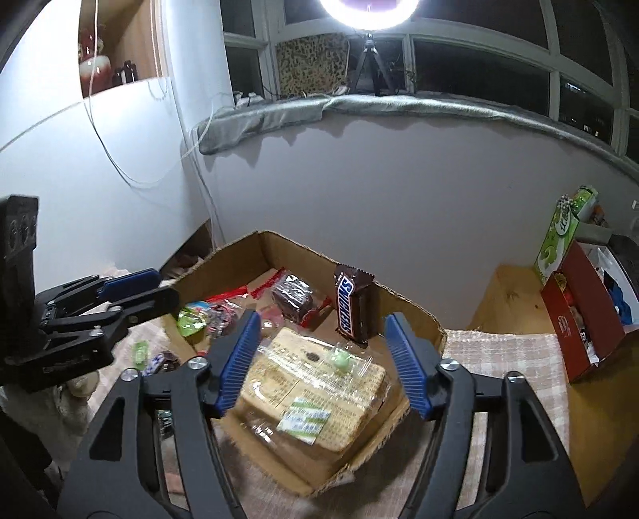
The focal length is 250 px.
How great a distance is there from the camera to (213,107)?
2.312 feet

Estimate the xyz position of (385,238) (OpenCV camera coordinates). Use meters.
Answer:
(0.181, -0.041, 0.666)

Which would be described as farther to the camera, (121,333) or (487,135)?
(487,135)

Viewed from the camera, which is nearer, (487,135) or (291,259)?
(291,259)

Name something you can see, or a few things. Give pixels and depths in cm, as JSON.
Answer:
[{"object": "brownie", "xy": [293, 300], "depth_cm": 25.3}]

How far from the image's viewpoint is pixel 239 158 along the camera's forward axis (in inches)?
25.12

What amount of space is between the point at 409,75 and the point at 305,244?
0.967 meters

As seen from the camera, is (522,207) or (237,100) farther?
(237,100)

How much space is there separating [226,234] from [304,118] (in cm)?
50.1

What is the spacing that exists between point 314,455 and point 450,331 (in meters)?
0.184

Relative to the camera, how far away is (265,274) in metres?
0.335

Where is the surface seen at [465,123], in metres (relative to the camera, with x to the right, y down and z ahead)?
(0.325, -0.289, 0.427)

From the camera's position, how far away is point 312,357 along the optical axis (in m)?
0.190

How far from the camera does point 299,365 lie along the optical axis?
185 millimetres

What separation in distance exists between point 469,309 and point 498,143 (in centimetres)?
56.5

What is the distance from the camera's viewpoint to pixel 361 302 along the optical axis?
217 mm

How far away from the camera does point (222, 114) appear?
63.9 centimetres

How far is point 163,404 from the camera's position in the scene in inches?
2.31
